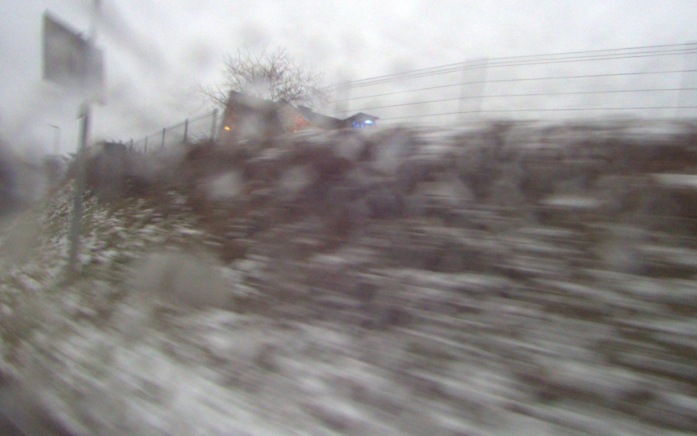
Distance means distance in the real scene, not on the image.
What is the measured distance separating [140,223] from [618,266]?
23.7ft

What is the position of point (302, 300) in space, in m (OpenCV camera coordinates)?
(-0.42, 0.73, 4.06)

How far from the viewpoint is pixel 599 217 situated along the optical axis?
3.61 metres

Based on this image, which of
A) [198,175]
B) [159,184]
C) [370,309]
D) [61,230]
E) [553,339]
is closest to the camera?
[553,339]

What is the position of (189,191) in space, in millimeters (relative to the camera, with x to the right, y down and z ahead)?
(-2820, -450, 7937)

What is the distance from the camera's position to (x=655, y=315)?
114 inches

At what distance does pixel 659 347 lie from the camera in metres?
2.73

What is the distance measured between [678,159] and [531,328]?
2.13m

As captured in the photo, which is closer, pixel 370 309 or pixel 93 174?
pixel 370 309

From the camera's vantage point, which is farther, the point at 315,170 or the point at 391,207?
the point at 315,170

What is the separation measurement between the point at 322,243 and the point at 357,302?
0.99m

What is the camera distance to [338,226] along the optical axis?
15.7 ft

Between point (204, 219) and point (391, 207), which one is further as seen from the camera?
point (204, 219)

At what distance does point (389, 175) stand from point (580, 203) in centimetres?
198

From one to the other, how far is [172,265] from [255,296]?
190 centimetres

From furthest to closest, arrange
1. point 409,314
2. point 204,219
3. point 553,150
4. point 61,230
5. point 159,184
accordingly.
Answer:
point 61,230 > point 159,184 > point 204,219 > point 553,150 > point 409,314

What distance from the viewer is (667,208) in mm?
3466

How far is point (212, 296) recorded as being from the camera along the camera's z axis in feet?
15.1

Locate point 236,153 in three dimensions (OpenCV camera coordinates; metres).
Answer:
(-1.78, -0.99, 7.18)

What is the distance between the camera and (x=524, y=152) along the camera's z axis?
175 inches

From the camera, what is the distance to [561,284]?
3278mm

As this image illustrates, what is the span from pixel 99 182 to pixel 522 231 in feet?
43.5

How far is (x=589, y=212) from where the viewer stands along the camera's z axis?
3681mm
